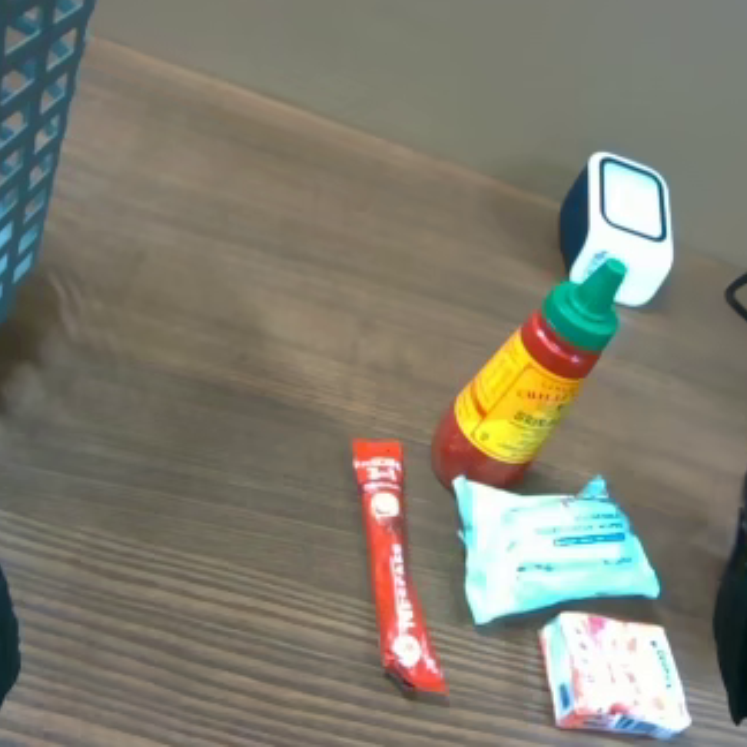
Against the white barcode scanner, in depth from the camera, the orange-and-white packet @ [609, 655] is closer.
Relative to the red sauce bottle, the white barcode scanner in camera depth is farther.
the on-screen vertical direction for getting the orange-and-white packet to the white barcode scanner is up
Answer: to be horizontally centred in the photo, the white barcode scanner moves left.
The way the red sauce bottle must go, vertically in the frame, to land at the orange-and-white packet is down.
